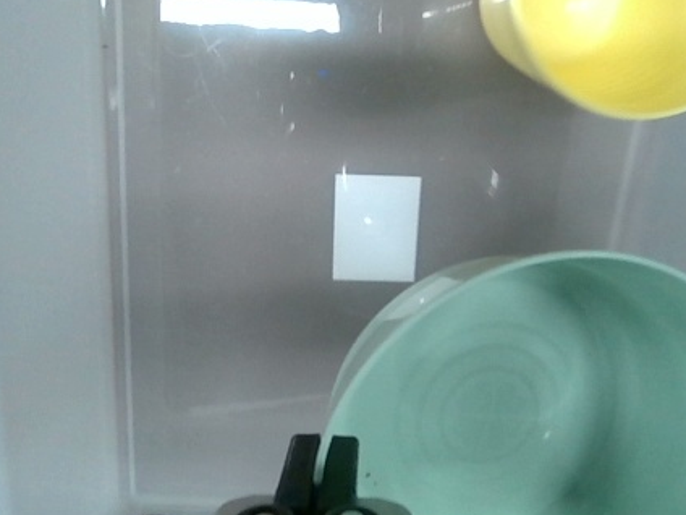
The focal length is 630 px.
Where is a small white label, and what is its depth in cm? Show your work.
Pixel: (377, 206)
Edge pixels: (374, 281), (378, 176)
Span in the image = √((378 - 374)² + (281 - 176)²) = 105 px
True span ≈ 4.5 cm
Depth = focal length × true span / span in the image = 630 × 4.5 / 105 = 27.0 cm
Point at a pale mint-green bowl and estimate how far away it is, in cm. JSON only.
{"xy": [575, 404], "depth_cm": 20.9}
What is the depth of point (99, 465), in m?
0.28
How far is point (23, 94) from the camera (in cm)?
20.2
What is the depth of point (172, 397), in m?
0.28
